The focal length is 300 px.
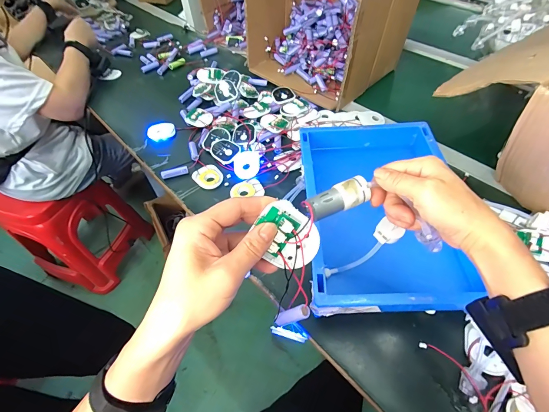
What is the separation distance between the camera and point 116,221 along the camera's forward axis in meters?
1.592

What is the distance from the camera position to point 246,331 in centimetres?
115.0

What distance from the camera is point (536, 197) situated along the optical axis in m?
0.462

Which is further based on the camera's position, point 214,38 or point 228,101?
point 214,38

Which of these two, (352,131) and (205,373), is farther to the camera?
(205,373)

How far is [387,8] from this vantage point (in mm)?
599

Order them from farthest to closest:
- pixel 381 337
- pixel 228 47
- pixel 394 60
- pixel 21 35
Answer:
pixel 21 35
pixel 228 47
pixel 394 60
pixel 381 337

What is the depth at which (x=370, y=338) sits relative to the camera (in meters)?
0.382

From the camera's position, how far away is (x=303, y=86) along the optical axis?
740mm

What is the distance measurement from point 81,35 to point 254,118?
0.605 m

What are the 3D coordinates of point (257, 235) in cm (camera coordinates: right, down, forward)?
(-1.3, 2.3, 23.1)

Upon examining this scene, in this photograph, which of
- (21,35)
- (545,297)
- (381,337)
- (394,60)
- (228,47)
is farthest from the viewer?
(21,35)

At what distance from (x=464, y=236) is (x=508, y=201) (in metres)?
0.358

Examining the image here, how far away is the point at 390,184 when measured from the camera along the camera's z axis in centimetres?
27.8

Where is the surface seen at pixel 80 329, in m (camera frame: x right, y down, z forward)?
(-0.368, 0.233, 0.570)

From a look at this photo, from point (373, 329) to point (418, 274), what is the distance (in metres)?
0.092

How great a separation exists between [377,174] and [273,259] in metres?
0.130

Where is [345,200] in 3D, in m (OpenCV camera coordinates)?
(0.067, -0.005, 0.281)

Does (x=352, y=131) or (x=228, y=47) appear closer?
(x=352, y=131)

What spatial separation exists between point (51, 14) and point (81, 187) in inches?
25.80

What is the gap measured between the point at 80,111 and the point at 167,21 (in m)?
0.583

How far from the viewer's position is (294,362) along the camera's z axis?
3.396 ft

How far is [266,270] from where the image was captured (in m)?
0.258
